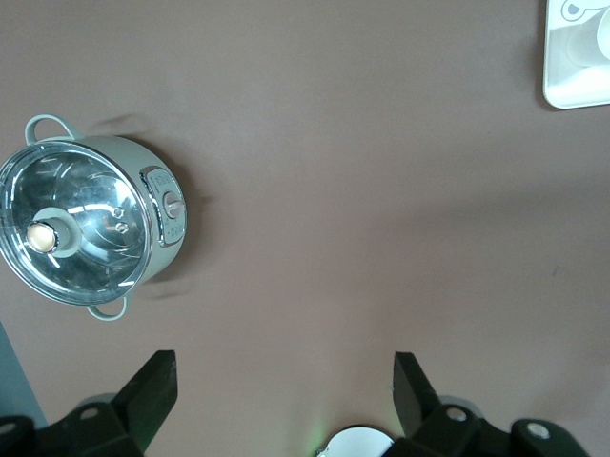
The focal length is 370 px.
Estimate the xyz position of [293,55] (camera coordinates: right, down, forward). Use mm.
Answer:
(-23, -269, 558)

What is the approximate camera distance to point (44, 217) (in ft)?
1.668

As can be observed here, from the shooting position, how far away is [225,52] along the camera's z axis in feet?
1.858

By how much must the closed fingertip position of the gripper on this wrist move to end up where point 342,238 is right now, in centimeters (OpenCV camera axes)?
(6.9, -5.2, 46.0)

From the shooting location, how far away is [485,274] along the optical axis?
61.6 cm

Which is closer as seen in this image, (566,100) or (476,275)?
(566,100)

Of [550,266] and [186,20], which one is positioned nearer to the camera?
[186,20]

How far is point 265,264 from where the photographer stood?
0.650 meters

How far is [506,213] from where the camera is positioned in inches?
23.13

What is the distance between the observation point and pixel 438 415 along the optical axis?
0.107m

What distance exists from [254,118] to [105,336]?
1.694 feet

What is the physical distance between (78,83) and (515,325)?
33.05 inches

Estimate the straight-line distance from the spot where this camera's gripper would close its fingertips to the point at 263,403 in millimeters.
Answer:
629

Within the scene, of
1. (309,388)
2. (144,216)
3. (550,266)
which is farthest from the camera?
(309,388)

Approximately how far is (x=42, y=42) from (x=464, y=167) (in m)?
0.701

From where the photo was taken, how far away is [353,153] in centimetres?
58.7

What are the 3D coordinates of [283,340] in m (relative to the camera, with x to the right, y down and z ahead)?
(-0.045, 0.200, 0.686)

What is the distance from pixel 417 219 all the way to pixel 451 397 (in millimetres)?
349

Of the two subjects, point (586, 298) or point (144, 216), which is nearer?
point (144, 216)

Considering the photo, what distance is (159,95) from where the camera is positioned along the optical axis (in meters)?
0.593

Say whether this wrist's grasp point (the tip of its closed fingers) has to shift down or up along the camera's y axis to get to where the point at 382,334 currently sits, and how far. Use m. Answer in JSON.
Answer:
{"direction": "down", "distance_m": 0.121}

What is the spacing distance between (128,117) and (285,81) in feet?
0.882

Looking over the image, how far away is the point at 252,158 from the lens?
1.984 ft

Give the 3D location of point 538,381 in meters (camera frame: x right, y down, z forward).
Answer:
(0.413, 0.267, 0.657)

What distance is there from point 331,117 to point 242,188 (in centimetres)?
18.5

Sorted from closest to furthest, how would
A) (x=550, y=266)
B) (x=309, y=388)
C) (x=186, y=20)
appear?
(x=186, y=20), (x=550, y=266), (x=309, y=388)

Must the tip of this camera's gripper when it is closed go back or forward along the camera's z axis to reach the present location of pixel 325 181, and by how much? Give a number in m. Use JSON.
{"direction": "forward", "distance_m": 0.438}
